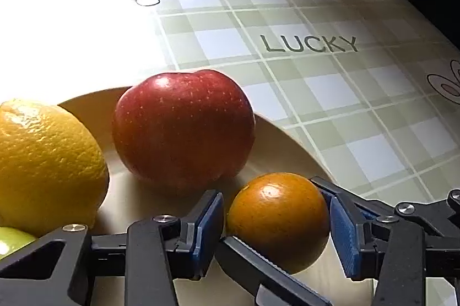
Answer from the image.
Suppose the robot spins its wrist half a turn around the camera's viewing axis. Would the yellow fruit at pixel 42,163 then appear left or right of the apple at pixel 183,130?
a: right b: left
a: right
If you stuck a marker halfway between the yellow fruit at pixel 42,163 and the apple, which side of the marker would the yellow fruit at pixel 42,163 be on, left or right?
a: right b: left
b: left
